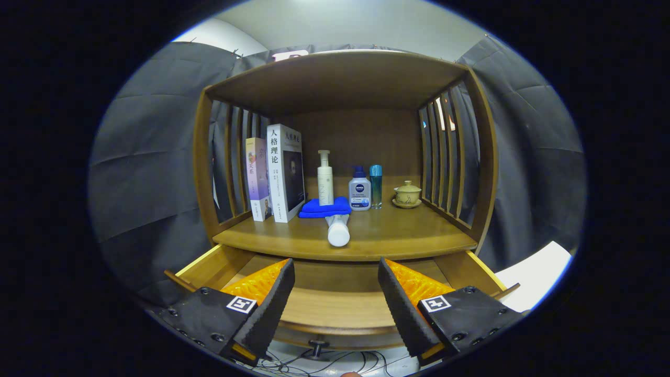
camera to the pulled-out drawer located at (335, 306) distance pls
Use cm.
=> around 25.3cm
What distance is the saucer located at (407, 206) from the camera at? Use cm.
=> around 45.6cm
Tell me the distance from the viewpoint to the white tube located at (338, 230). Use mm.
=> around 275mm
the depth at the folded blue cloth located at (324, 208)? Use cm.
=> around 44.0cm
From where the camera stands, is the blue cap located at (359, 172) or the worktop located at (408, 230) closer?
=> the worktop
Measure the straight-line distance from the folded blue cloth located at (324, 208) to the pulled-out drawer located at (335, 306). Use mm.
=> around 273mm
